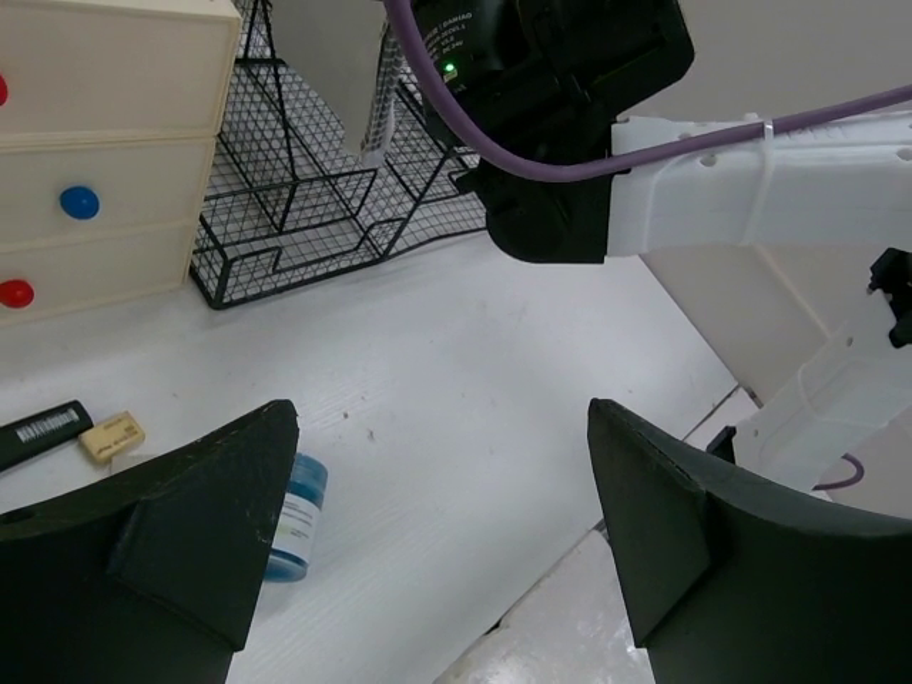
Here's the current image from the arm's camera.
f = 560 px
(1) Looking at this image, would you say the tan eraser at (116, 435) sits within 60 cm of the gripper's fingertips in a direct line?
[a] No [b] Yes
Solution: b
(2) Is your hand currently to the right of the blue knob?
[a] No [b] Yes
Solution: b
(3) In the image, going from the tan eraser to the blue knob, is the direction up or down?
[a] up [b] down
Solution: a
